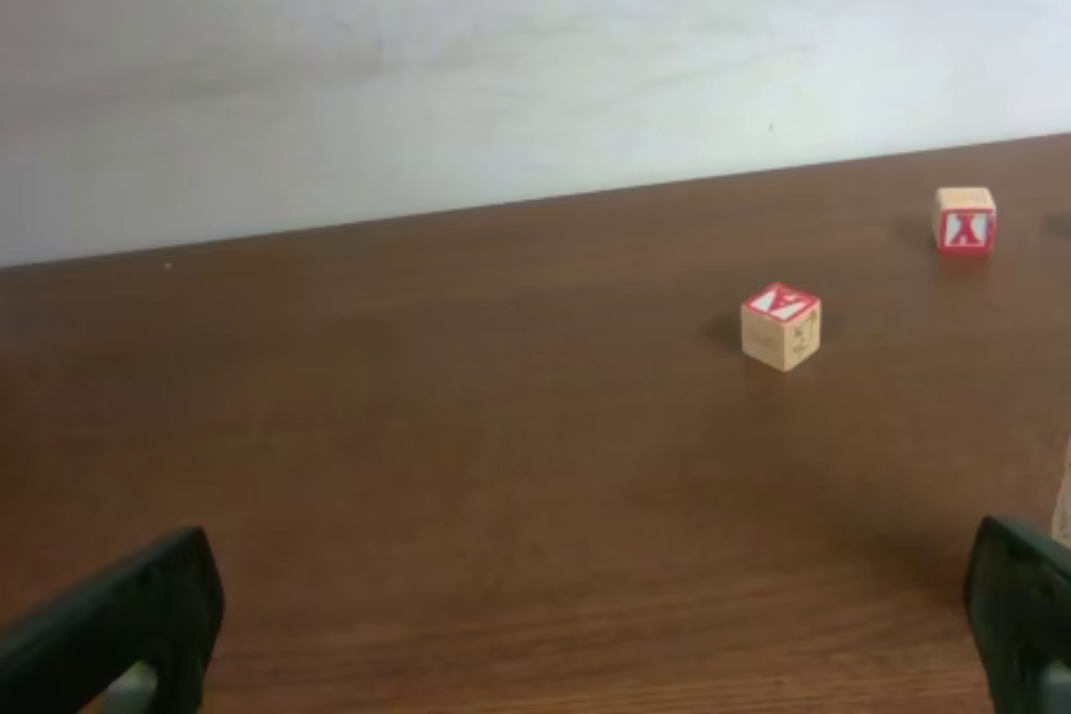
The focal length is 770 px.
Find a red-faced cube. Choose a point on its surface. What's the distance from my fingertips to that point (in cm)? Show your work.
Where the fingertips would meet: at (591, 563), depth ≈ 9.5 cm
Red-faced cube: at (964, 224), depth ≈ 46.5 cm
Ahead = object depth - fingertip depth = 46.5 - 9.5 = 37.0 cm
Right of the fingertips ≈ 22.4 cm
Down from the fingertips ≈ -7.6 cm
Distance = √(ahead² + right² + down²) = √(37.0² + 22.4² + (-7.6)²) = 43.9 cm
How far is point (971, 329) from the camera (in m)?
0.41
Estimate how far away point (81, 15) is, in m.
0.56
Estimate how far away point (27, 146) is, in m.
0.60
